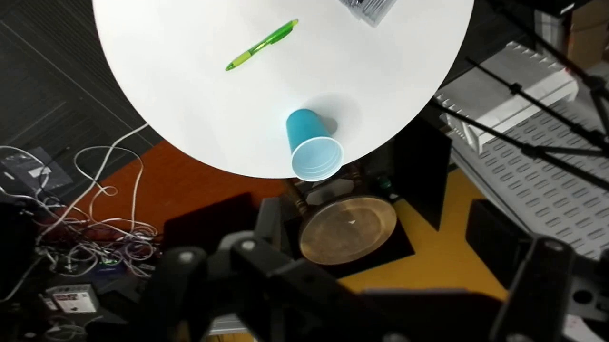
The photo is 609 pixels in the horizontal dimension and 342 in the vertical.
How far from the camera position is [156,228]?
1669 mm

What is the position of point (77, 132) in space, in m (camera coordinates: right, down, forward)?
(-0.844, -0.143, 1.283)

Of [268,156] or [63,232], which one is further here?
[63,232]

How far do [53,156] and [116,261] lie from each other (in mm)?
655

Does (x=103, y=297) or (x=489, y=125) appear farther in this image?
(x=103, y=297)

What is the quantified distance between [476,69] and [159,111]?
1418 mm

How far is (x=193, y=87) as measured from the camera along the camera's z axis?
0.569m

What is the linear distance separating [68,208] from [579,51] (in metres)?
2.104

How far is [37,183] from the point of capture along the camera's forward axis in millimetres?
1375

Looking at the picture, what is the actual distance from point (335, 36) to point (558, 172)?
1.190m

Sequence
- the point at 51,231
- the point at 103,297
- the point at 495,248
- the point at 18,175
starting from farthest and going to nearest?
1. the point at 103,297
2. the point at 51,231
3. the point at 18,175
4. the point at 495,248

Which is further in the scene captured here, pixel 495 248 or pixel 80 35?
pixel 80 35

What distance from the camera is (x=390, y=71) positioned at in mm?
656

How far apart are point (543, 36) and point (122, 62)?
5.020 ft

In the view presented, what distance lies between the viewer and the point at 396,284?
1536 millimetres

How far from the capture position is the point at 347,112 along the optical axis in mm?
696

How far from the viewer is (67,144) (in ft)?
4.280

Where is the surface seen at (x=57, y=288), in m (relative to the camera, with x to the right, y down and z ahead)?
(-1.248, 0.587, 1.747)

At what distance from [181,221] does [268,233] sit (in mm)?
1673

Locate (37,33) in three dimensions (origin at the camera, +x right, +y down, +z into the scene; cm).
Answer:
(-80.8, -41.6, 104.7)

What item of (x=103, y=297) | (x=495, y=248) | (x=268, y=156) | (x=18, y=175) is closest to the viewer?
(x=495, y=248)

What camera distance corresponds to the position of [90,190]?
145.2 cm

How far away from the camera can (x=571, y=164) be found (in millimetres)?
1227
